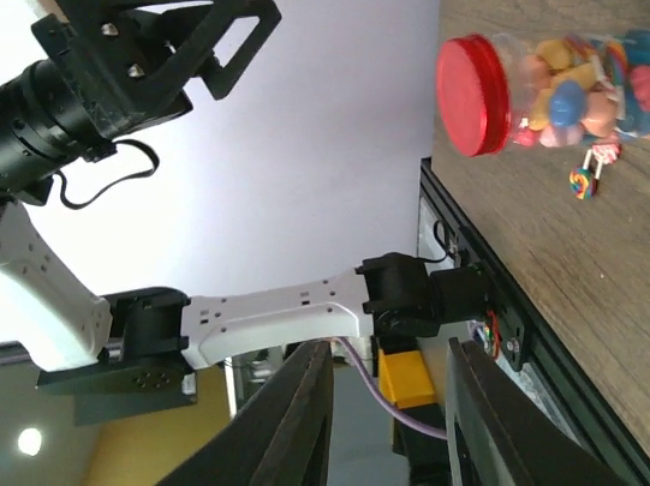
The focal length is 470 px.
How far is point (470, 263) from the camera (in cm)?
59.4
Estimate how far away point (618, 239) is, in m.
0.326
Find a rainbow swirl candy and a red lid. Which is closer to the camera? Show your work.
Rainbow swirl candy: pixel (582, 180), depth ≈ 35.1 cm
Red lid: pixel (472, 89), depth ≈ 23.2 cm
Comparison: 23.2 < 35.1
Closer to the camera: red lid
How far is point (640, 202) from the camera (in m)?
0.301
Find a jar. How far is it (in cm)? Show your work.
Location: (571, 89)
Edge pixels: (568, 33), (573, 145)
Size in the image = √((573 - 568)² + (145 - 33)²) = 112 px
Real size ≈ 6.0 cm
Depth = focal length · real size / size in the image = 470 · 6.0 / 112 = 25.2 cm
